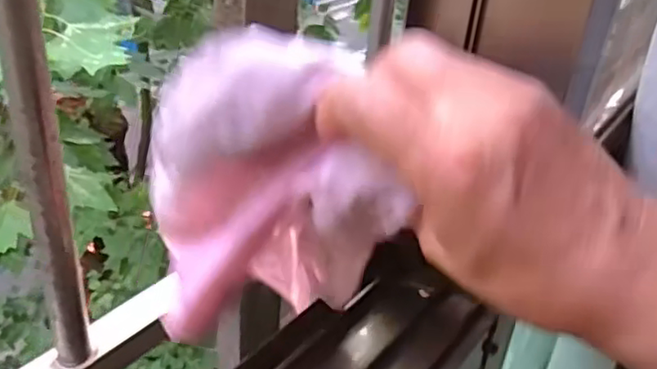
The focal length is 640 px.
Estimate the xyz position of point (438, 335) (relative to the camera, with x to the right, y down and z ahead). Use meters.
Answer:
(0.057, 0.079, 0.335)

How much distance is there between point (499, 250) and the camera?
0.680 feet

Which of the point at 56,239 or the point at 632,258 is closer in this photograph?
the point at 632,258

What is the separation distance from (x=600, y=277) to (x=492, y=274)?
0.033 metres

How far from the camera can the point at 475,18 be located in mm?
291

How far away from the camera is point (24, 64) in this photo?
24.5 cm

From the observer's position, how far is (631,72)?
19.77 inches

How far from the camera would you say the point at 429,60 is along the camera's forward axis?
0.226 meters

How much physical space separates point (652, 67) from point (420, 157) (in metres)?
0.342

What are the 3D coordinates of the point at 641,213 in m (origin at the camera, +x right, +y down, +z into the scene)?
(0.103, 0.010, 0.212)

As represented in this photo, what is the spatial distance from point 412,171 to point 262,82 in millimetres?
72

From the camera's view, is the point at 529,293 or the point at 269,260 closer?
the point at 529,293

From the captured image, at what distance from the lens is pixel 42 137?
26.1 centimetres

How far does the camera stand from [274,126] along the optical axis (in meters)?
0.246

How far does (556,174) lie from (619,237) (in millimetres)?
30

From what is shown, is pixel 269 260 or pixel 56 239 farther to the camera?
pixel 269 260

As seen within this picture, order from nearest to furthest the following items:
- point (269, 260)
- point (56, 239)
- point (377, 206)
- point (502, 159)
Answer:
point (502, 159) < point (377, 206) < point (56, 239) < point (269, 260)

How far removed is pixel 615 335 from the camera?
207mm

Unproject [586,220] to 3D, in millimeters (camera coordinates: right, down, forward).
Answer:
(83, 12, 206)

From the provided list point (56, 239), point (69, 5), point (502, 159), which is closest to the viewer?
point (502, 159)

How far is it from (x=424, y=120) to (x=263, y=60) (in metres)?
0.076

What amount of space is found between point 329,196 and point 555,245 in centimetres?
8.4

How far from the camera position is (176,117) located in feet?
0.847
